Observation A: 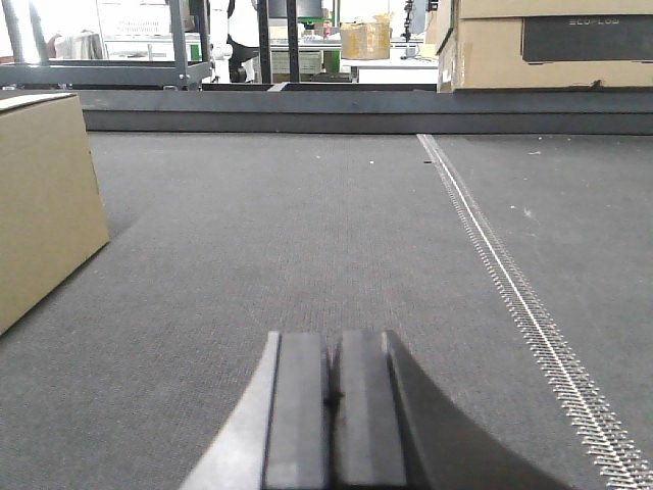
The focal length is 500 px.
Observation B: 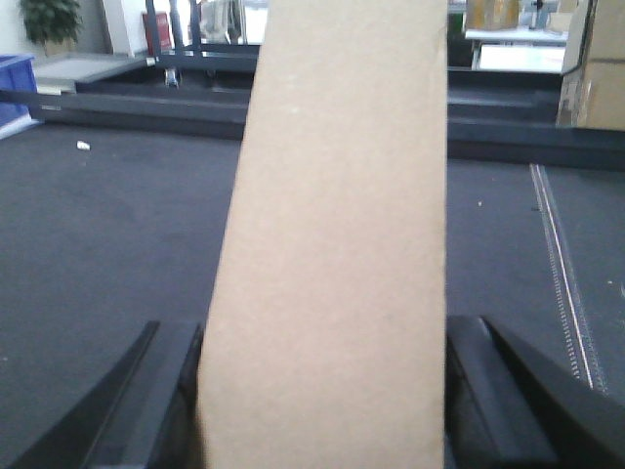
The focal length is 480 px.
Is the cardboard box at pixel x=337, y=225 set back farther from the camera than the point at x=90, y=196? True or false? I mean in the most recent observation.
false
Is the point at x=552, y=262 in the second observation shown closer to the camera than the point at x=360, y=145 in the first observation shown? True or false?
true
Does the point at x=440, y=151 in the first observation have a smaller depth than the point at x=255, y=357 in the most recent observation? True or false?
false
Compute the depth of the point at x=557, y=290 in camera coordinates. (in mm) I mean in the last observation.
627 mm
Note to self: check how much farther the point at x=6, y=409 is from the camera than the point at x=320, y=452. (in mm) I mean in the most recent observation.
396 mm
